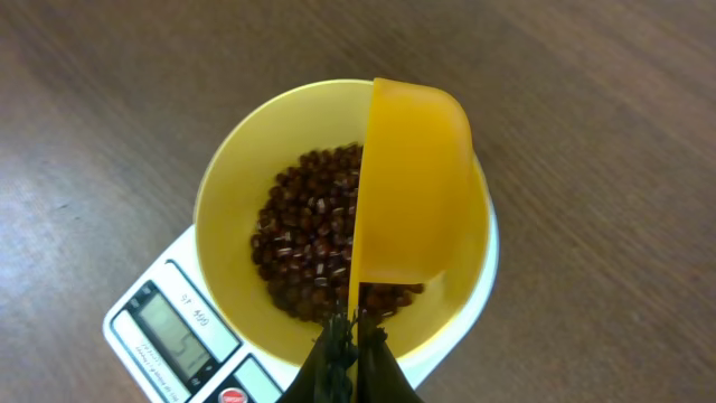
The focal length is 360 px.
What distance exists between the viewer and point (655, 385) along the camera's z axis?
0.196 meters

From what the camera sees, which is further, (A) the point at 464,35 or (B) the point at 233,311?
(A) the point at 464,35

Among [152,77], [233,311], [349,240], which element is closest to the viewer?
[233,311]

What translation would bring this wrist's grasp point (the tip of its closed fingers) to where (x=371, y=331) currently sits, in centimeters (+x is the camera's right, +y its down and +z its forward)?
(0.4, -0.5, -1.3)

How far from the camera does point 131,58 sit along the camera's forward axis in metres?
0.280

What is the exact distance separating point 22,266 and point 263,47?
0.741ft

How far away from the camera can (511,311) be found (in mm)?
211

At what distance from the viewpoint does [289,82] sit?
0.862 feet

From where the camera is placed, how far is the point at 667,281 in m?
0.208

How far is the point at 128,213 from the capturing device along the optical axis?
247 mm

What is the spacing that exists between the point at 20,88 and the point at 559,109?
401 millimetres

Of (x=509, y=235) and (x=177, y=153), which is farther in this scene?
(x=177, y=153)

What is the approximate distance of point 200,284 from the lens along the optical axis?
0.208 m

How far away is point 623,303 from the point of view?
0.679 feet

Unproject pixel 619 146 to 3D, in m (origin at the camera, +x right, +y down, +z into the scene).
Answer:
(0.169, -0.035, 0.231)

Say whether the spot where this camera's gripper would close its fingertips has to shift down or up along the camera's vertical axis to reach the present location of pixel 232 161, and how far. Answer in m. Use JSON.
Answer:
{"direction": "up", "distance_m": 0.052}

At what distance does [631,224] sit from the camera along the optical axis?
0.715ft

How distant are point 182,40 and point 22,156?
145 millimetres

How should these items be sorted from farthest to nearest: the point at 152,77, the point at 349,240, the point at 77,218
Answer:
the point at 152,77 → the point at 77,218 → the point at 349,240

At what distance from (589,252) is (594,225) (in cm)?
1.7

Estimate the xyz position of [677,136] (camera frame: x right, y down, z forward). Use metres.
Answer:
(0.206, -0.041, 0.229)

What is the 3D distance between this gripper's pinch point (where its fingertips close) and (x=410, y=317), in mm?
72

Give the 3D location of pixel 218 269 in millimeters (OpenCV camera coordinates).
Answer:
(-58, 29, 154)

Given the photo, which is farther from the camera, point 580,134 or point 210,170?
point 580,134

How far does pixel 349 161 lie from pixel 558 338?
6.11 inches

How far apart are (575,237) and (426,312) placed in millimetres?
125

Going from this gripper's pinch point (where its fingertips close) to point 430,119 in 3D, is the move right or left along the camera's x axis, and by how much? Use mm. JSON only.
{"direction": "right", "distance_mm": 22}
